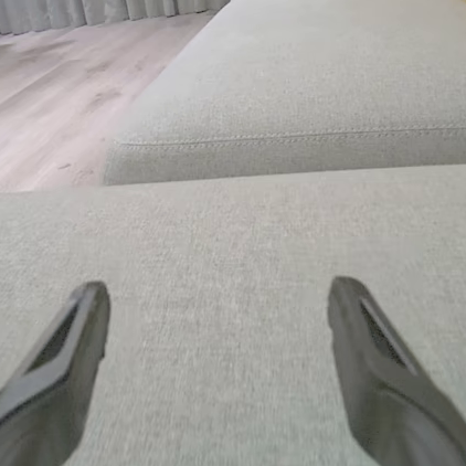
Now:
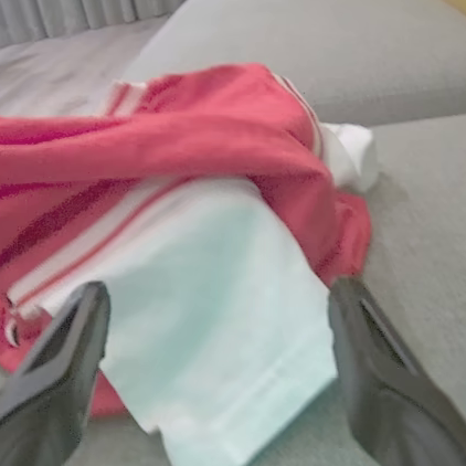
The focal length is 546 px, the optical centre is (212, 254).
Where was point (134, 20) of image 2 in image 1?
[174, 14]
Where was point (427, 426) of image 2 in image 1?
on the gripper
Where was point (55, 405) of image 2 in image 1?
on the gripper
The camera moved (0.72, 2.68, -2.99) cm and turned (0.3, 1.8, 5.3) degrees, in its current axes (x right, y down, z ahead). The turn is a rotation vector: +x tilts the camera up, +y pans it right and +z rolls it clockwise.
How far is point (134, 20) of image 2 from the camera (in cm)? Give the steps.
In image 1: (174, 14)
Lens distortion: small
With the camera's turn undone = (174, 14) rotated by (-0.3, -1.8, -5.3) degrees = (135, 22)
Shift in y = 22 - 20 = 2 px, too small to triangulate
Depth ≈ 350.2 cm
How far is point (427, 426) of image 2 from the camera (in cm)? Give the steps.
In image 1: it moves with the camera, so can't triangulate
Depth ≈ 7.3 cm
